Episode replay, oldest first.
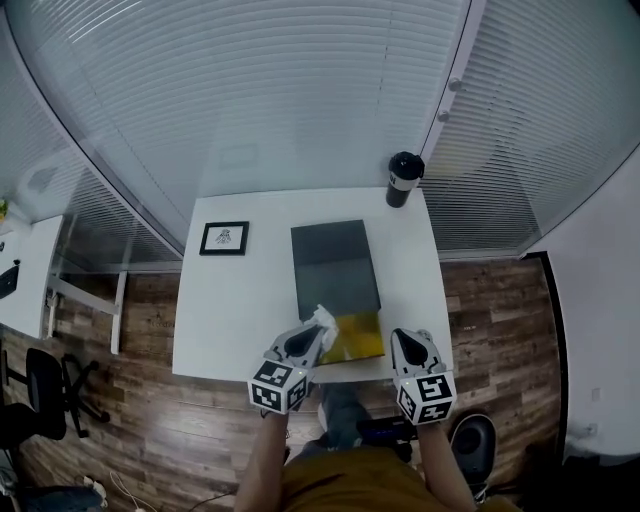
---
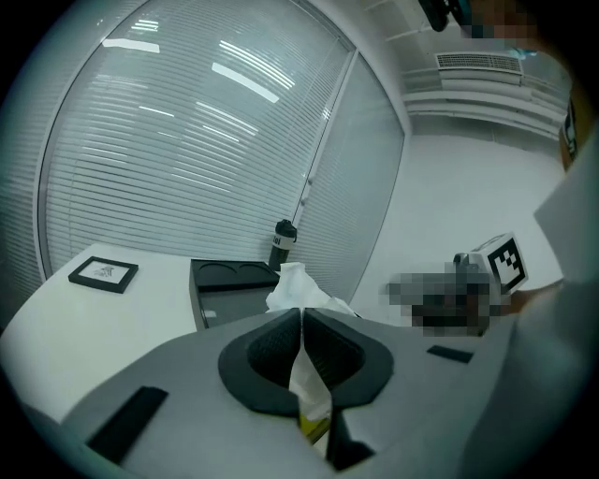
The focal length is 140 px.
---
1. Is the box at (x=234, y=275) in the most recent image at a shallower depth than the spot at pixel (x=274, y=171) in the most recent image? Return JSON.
{"answer": true}
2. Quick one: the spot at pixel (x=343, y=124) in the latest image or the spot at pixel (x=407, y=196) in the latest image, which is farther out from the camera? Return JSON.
{"answer": "spot at pixel (x=407, y=196) in the latest image"}
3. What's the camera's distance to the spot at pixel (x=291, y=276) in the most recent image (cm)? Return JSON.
{"answer_cm": 13}
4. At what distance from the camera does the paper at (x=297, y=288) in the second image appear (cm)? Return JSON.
{"answer_cm": 12}
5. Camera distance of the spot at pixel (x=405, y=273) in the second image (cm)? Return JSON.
{"answer_cm": 111}
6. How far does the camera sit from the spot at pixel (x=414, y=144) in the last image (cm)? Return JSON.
{"answer_cm": 118}
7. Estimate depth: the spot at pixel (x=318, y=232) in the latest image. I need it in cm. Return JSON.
{"answer_cm": 79}
